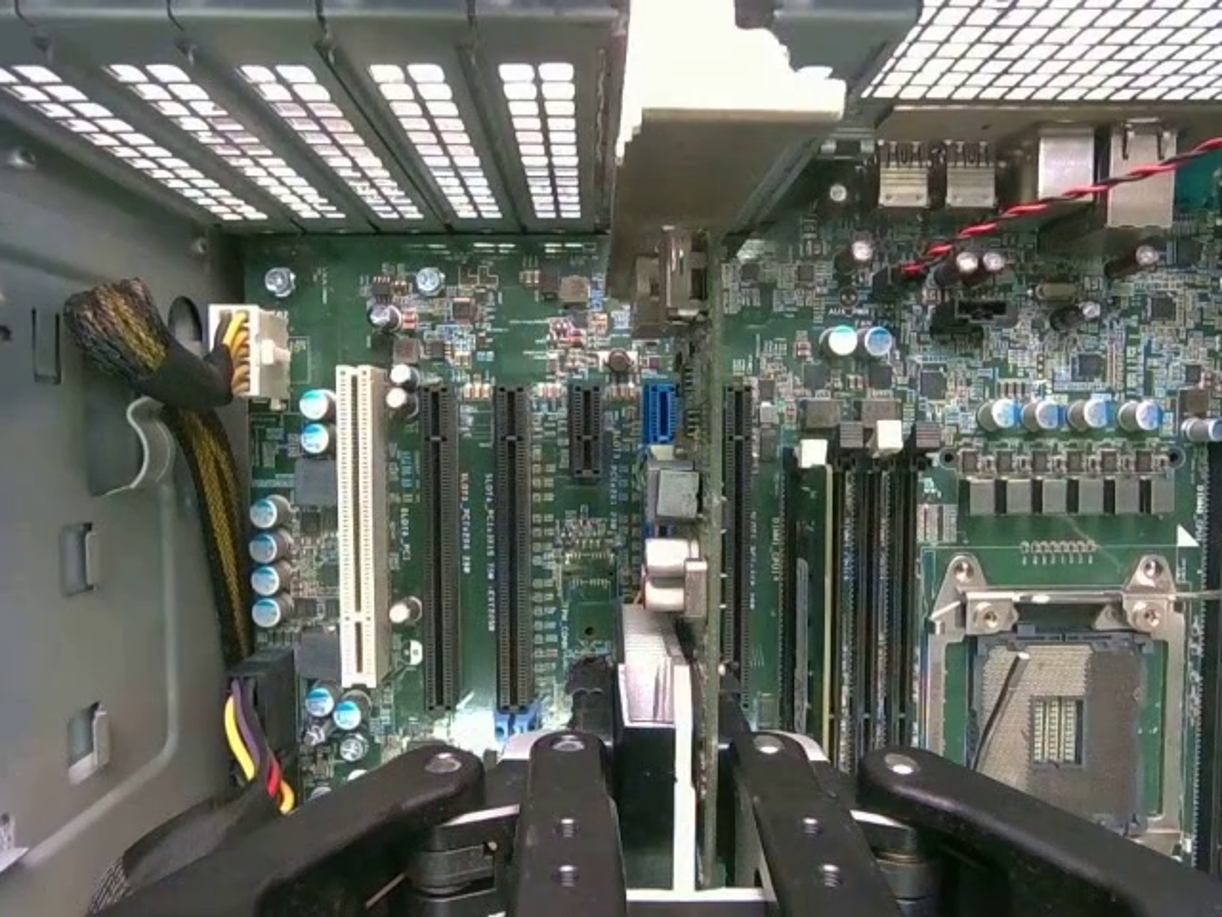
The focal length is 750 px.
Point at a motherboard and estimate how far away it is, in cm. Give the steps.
Position in the image: (961, 501)
Endpoints: (254, 535), (1205, 531)
Size in the image = √((1205 − 254)² + (535 − 531)²) = 951 px
True size ≈ 27.0 cm
Distance from the camera = focal length × true size / size in the image = 750 × 27.0 / 951 = 21.3 cm
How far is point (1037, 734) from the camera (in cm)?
21.6
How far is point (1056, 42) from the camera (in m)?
0.15
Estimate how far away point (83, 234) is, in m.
0.15
